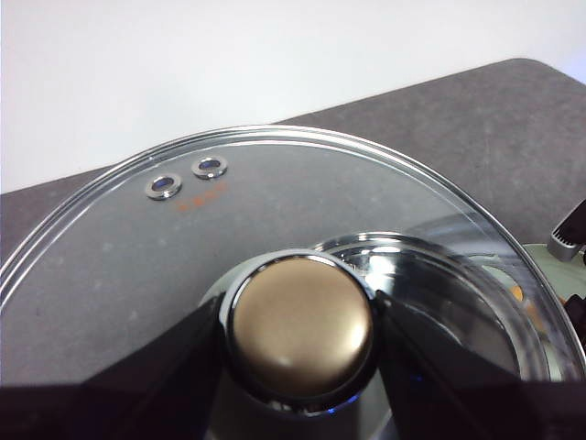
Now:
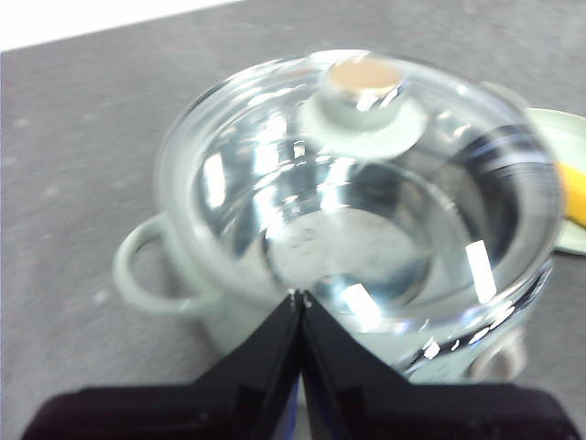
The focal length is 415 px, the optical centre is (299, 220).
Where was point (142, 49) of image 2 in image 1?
hidden
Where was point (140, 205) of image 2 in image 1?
hidden
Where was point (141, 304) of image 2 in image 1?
out of view
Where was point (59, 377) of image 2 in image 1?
out of view
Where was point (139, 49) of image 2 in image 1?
hidden
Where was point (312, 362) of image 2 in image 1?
on the gripper
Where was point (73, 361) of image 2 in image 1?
out of view
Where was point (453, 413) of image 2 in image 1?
on the gripper
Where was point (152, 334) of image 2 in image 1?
out of view
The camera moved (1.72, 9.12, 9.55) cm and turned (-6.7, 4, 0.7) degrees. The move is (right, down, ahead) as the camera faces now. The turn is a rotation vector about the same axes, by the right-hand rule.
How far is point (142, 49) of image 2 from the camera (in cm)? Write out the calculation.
In image 1: hidden, so can't triangulate
Depth by eye ≈ 63.1 cm
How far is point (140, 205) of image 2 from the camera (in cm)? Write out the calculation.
In image 1: hidden, so can't triangulate
Depth by eye ≈ 43.2 cm
